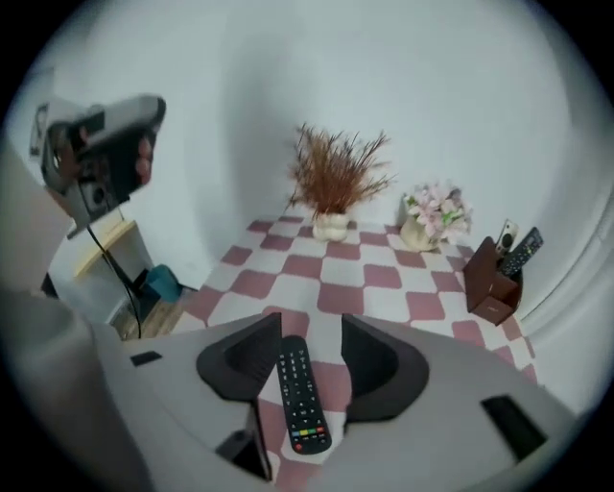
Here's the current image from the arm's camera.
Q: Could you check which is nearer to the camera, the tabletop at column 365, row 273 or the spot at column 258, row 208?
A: The tabletop at column 365, row 273
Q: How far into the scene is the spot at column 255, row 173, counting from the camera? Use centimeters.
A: 41.6 cm
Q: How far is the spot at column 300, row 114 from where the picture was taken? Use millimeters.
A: 300 mm
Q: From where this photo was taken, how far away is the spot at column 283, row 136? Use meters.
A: 0.341 m
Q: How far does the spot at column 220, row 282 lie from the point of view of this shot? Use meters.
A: 0.284 m
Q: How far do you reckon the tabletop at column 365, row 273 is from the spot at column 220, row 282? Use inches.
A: 12.6 in
